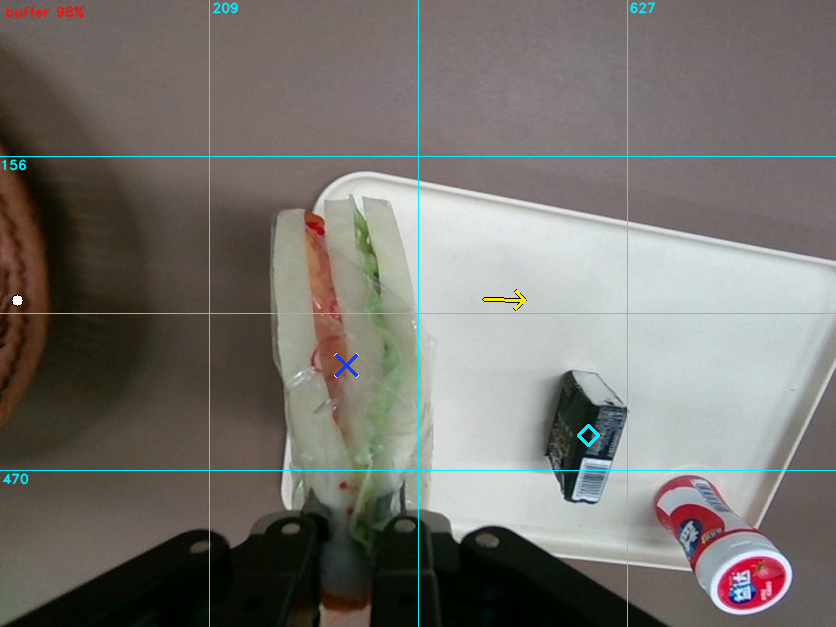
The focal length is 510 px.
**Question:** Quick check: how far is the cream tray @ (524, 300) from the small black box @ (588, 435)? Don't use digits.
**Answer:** Ten centimetres

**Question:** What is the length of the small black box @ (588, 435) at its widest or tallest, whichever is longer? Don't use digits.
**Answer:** Nine centimetres

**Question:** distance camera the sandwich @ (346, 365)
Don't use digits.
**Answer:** Fourteen centimetres

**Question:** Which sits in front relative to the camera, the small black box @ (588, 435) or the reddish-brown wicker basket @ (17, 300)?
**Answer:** The reddish-brown wicker basket

